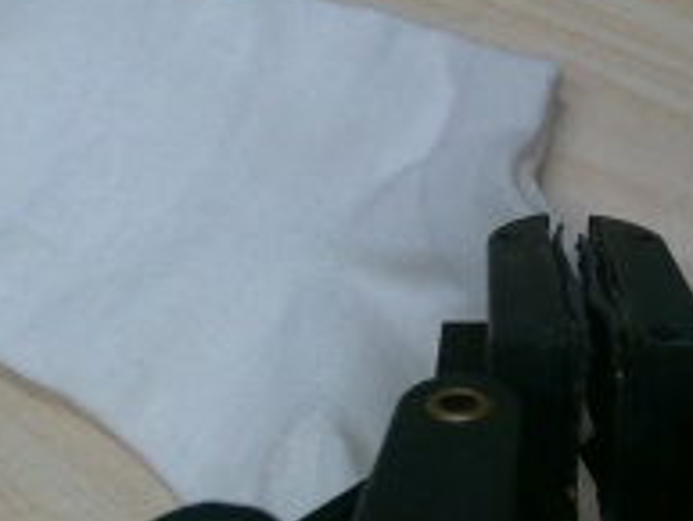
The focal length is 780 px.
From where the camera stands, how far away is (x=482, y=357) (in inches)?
3.25

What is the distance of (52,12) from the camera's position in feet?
0.522

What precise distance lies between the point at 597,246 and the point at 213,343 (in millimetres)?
52

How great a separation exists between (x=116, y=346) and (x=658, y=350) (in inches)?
2.95

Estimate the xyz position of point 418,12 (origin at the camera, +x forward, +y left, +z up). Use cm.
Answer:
(14.8, -1.4, 4.8)

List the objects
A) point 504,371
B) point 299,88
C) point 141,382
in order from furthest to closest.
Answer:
point 299,88, point 141,382, point 504,371

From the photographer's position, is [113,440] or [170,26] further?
[170,26]

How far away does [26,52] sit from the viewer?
155 mm

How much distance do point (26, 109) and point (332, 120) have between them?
5.6cm

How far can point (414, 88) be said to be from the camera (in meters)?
0.126

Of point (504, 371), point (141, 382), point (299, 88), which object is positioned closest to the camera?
point (504, 371)

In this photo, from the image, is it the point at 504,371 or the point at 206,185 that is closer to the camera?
the point at 504,371

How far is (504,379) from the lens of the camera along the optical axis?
75 millimetres

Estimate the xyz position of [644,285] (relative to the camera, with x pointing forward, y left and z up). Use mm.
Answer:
(79, -32, -3)

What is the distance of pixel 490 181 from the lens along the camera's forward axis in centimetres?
11.1

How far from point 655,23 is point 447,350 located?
8.6cm

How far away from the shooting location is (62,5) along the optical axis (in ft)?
0.523

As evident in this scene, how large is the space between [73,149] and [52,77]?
19 mm

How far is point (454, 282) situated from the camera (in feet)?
0.341

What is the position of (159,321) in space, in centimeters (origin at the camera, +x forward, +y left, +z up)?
(11.5, 2.5, -0.8)

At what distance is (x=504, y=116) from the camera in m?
0.117
